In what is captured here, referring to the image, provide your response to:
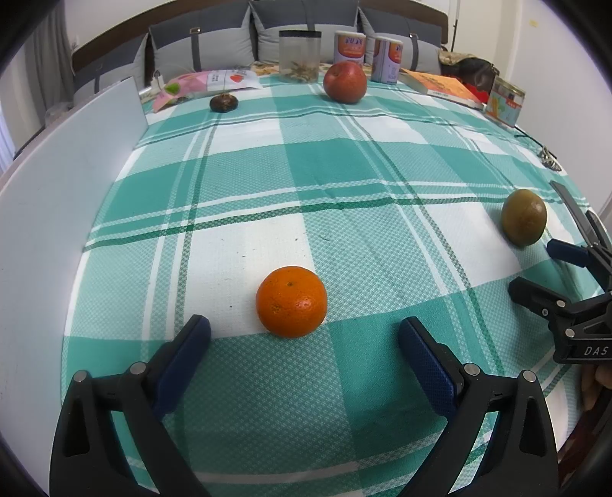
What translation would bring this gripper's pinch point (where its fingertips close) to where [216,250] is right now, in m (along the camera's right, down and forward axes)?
(-0.053, -0.036, 0.008)

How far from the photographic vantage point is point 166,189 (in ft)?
0.583

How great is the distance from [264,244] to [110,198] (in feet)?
0.605

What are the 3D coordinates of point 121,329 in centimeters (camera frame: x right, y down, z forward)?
(-10.8, 4.6, 10.5)

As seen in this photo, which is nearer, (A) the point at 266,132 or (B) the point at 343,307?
(B) the point at 343,307

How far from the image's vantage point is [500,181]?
0.198 metres

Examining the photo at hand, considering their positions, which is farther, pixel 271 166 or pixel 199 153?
pixel 199 153

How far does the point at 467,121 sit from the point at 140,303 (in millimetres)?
541

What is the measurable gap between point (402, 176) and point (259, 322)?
166mm

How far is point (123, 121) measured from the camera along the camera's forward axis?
20.3 cm

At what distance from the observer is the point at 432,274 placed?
0.127 m

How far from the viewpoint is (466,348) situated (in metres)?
0.099

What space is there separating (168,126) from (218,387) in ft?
1.129

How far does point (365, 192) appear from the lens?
0.556ft

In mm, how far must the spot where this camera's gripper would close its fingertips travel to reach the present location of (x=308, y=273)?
36

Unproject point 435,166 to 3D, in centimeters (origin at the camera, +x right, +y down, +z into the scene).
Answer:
(13.4, -8.6, 19.9)

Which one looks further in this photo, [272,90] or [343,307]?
[272,90]

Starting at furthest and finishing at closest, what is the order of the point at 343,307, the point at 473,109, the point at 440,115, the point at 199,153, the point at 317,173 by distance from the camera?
1. the point at 473,109
2. the point at 440,115
3. the point at 199,153
4. the point at 317,173
5. the point at 343,307

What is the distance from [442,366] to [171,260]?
0.509 feet

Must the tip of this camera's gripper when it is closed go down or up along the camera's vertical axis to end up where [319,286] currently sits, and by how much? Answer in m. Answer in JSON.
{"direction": "up", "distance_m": 0.020}

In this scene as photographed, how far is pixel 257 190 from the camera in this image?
0.172m

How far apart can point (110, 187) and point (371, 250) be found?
26.8 cm

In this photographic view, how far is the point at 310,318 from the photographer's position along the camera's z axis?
0.096 metres

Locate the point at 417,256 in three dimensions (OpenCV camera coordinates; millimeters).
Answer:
(71, 2, 135)

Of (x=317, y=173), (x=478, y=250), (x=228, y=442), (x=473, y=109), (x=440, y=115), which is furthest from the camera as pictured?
(x=473, y=109)

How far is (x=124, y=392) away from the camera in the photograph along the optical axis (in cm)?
4.8

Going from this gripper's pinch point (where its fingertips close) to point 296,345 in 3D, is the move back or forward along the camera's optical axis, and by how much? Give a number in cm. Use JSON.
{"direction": "back", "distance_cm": 2.4}
